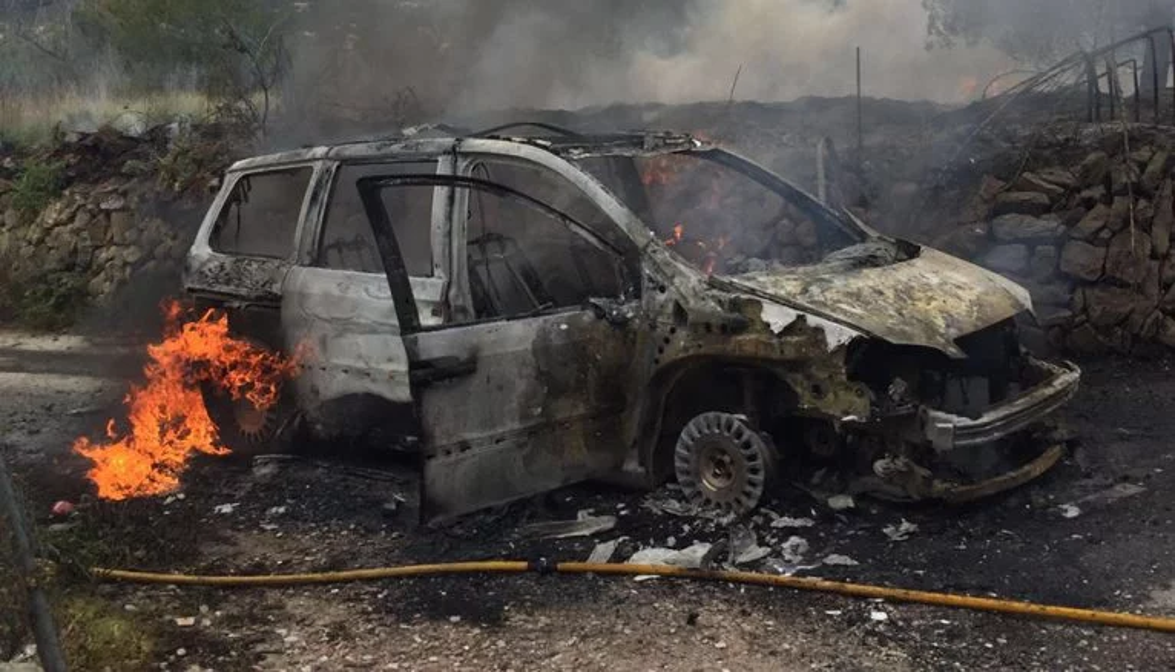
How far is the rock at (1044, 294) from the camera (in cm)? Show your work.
Opposite edges: (1028, 291), (1070, 289)
Real span: about 32.8 cm
Span in the image = sqrt((1070 - 1028)^2 + (291 - 289)^2) = 42 px
Focal length: about 990 px
Distance = focal length * real span / span in the image = 990 * 32.8 / 42 = 773.1 cm
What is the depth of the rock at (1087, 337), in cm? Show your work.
Opposite edges: (1064, 339), (1104, 339)
Real span: about 30.4 cm
Span in the image = 1104 - 1064 = 40 px
Distance = focal length * real span / span in the image = 990 * 30.4 / 40 = 752.4 cm
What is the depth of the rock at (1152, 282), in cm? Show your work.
Opposite edges: (1154, 259), (1154, 305)
Real span: about 34.2 cm
Span in the image = 305 - 259 = 46 px
Distance = focal length * real span / span in the image = 990 * 34.2 / 46 = 736.0 cm
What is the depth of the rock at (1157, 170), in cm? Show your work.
Opposite edges: (1168, 149), (1142, 190)
Real span: about 36.2 cm
Span in the image = sqrt((1168 - 1142)^2 + (190 - 149)^2) = 49 px
Distance = focal length * real span / span in the image = 990 * 36.2 / 49 = 731.4 cm
